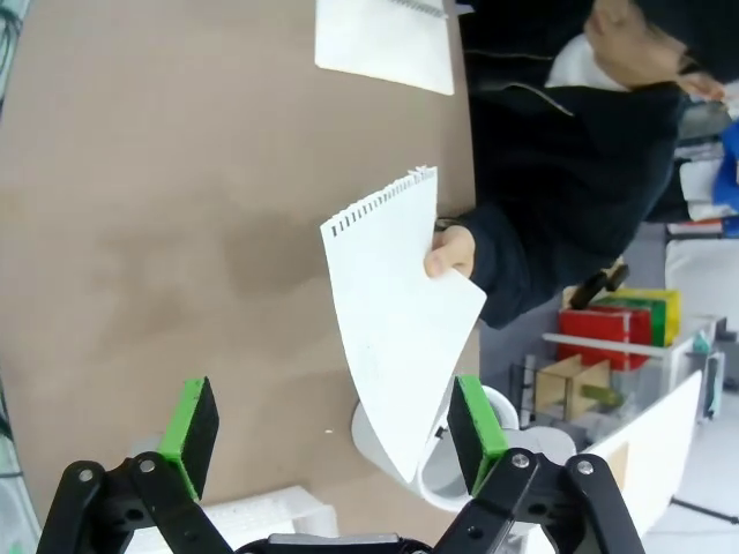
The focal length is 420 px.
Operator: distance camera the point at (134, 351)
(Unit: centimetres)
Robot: 36.2 centimetres.
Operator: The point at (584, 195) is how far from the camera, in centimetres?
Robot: 49.8 centimetres.
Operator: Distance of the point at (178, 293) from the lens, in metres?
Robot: 0.383 metres.
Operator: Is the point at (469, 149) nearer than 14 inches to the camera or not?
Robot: Nope.
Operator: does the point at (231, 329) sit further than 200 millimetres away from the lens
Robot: Yep.
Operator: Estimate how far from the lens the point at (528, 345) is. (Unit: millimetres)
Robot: 2022 millimetres.
